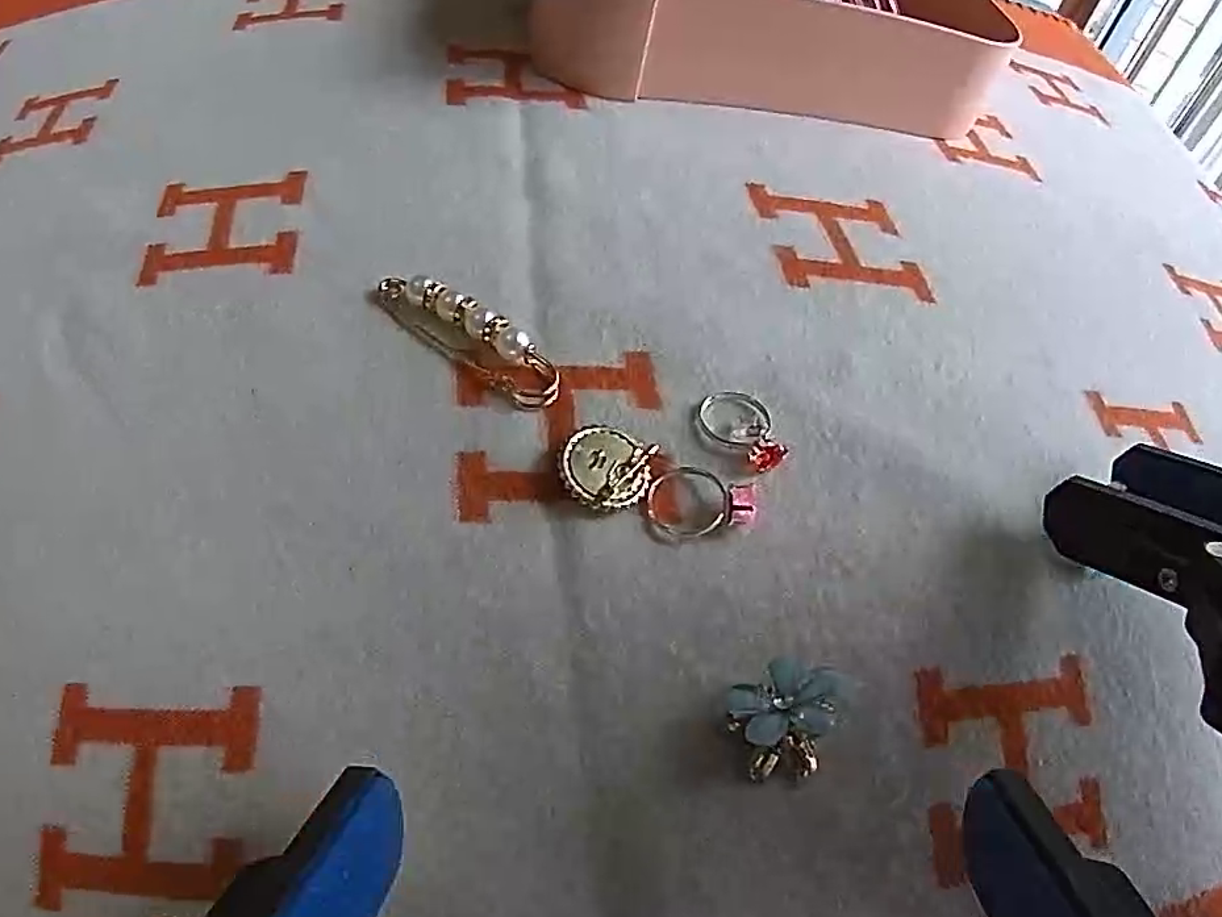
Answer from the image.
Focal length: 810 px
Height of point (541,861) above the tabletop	0.0 cm
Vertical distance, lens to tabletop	14.1 cm
